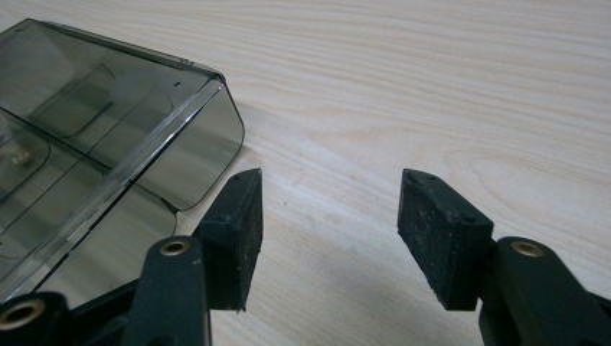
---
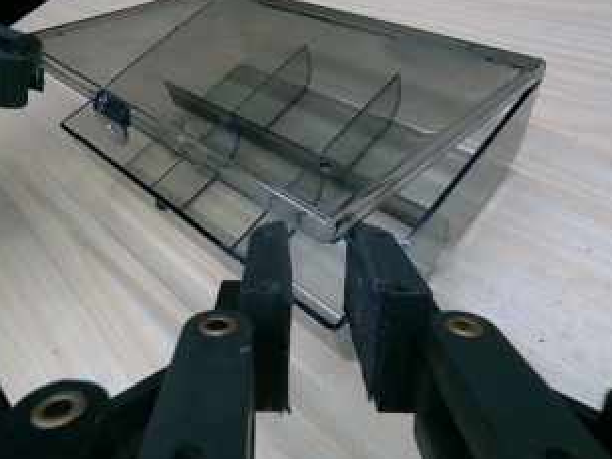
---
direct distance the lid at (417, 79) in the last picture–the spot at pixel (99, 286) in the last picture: 182 mm
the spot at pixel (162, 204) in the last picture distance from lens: 175 mm
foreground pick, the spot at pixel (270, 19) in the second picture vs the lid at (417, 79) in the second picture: The lid at (417, 79) in the second picture
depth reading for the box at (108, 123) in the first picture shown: 217 mm
